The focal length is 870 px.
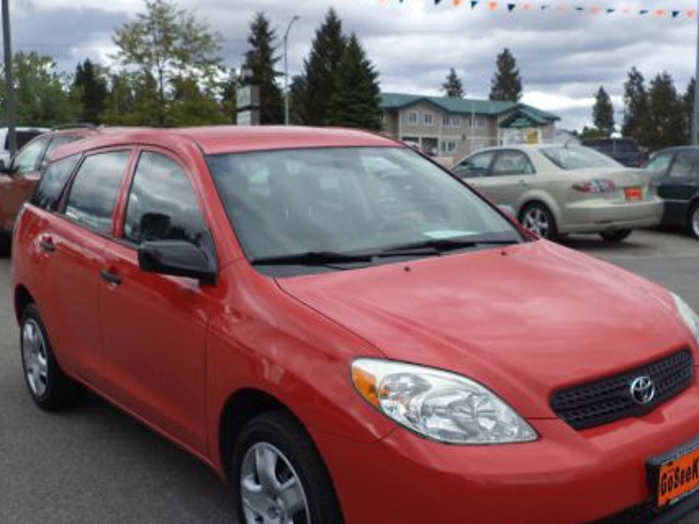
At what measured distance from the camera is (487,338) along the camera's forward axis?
2.73 metres

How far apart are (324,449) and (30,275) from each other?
2978 mm

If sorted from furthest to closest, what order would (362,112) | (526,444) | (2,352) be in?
(362,112)
(2,352)
(526,444)

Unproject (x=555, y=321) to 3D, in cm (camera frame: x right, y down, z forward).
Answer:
(69, 20, 286)

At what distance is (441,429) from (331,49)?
259 feet

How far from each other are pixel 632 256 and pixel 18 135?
13.3 m

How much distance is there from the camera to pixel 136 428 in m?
4.72

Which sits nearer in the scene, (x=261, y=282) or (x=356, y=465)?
(x=356, y=465)

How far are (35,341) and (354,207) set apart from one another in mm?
2402

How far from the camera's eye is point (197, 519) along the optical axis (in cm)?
356

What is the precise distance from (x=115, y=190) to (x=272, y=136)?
0.82m

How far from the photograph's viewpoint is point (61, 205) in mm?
4886

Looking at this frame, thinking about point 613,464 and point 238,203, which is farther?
point 238,203

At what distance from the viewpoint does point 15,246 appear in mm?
5410

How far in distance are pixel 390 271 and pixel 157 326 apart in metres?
1.02

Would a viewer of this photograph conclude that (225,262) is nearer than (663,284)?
Yes

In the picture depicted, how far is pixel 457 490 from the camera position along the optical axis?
7.88ft

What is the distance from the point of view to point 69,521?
3.59 meters

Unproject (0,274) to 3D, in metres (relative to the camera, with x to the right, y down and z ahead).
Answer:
(-4.06, 0.14, 10.43)

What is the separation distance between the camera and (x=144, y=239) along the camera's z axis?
383 cm

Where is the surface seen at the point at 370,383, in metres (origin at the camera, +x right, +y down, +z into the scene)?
(0.06, 0.36, 2.57)

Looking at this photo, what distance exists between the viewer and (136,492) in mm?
3858

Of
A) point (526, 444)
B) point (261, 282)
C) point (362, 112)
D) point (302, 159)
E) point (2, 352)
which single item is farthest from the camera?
point (362, 112)
